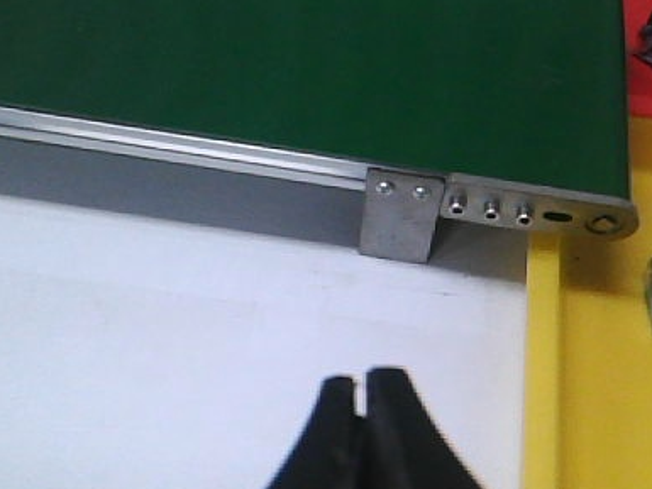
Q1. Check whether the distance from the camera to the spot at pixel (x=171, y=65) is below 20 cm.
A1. no

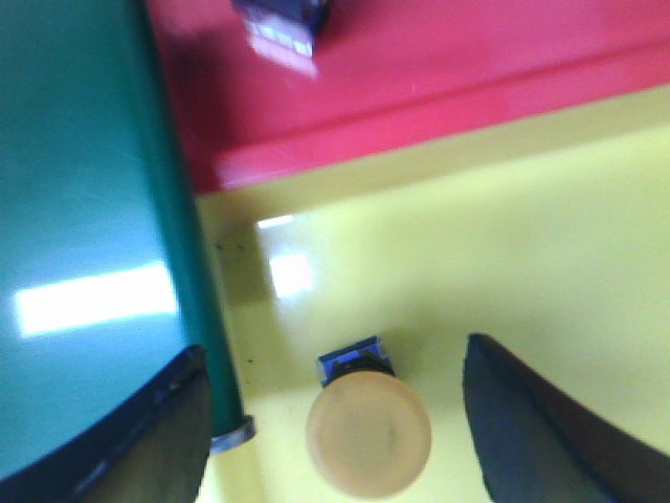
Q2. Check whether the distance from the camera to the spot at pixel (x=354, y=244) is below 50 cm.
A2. yes

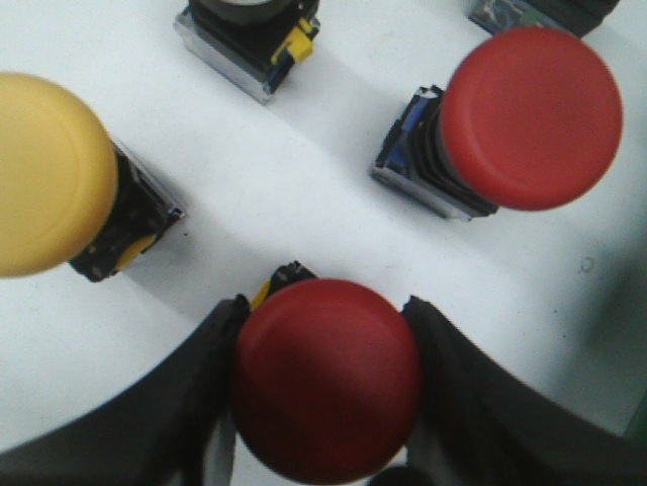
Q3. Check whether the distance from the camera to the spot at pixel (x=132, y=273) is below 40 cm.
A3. yes

